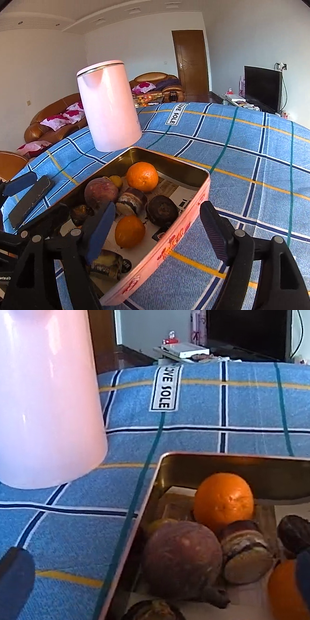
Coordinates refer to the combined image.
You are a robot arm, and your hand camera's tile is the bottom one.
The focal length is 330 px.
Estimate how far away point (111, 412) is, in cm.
43.1
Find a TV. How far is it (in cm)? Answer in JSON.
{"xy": [248, 319], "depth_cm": 171.5}
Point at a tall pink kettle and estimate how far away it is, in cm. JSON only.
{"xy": [36, 376], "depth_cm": 27.0}
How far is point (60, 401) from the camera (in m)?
0.293
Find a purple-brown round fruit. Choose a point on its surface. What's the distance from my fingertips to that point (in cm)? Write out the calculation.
Where the fingertips would meet: pixel (163, 544), depth ~ 13.1 cm
Purple-brown round fruit: pixel (182, 561), depth ~ 17.6 cm
Ahead = object depth - fingertip depth = 17.6 - 13.1 = 4.5 cm
Right of the fingertips ~ 1.1 cm
Down from the fingertips ~ 2.2 cm
Straight-line distance = sqrt(ahead**2 + right**2 + down**2) = sqrt(4.5**2 + 1.1**2 + 2.2**2) = 5.1 cm
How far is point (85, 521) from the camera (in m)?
0.265
